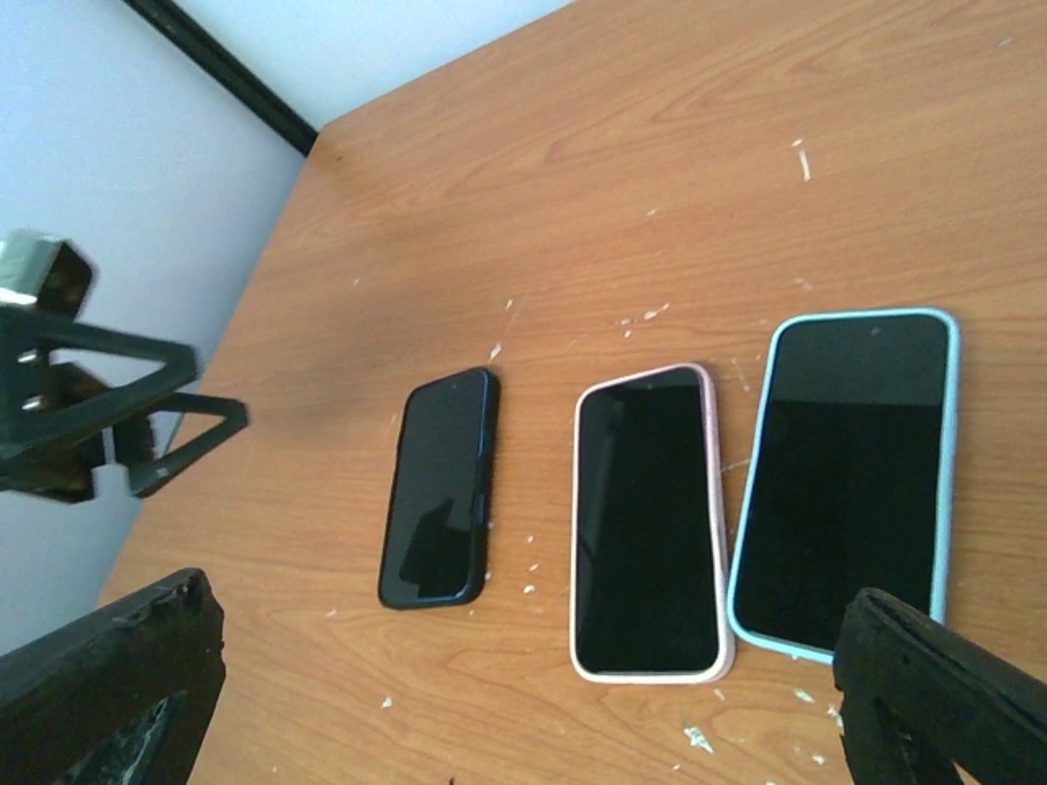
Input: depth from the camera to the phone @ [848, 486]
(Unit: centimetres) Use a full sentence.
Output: The phone @ [848, 486] is at a depth of 25.7 cm.
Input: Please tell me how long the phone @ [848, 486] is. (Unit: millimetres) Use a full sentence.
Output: The longest side of the phone @ [848, 486] is approximately 144 mm.
